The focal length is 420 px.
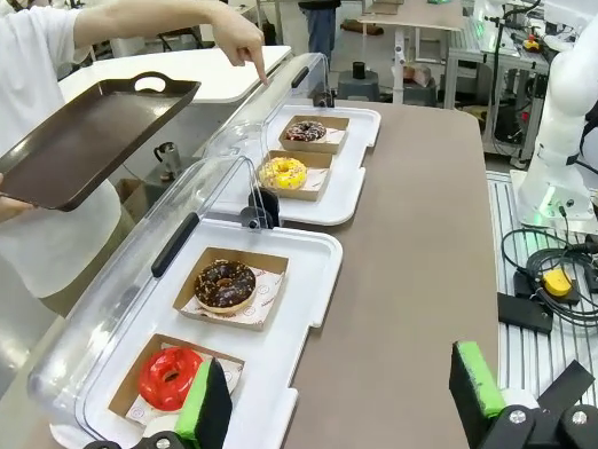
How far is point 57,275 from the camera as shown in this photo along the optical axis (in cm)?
69.1

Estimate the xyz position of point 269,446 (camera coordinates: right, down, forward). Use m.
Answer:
(-0.033, 0.249, 0.421)

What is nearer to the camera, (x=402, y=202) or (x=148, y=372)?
(x=148, y=372)

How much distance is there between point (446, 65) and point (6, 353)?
8.996 feet

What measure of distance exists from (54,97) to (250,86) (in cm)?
85.2

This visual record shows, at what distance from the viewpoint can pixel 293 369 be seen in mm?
505

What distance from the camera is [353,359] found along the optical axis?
537 millimetres

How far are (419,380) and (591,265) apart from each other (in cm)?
55.2

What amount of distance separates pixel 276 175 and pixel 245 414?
0.48 meters

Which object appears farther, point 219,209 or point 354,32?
point 354,32

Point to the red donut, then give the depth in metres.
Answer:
(168,376), 0.485 metres

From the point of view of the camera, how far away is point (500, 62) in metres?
2.00

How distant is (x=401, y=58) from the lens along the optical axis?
2.17 m

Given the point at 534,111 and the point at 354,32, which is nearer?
the point at 534,111

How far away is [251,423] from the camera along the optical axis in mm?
452

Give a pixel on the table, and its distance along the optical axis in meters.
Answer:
[406,302], 0.617 meters

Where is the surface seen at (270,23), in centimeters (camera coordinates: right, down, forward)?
(-27.5, -201.2, 382.5)

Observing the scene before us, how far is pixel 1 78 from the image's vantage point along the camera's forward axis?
499 millimetres

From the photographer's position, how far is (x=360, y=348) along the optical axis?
0.55 metres
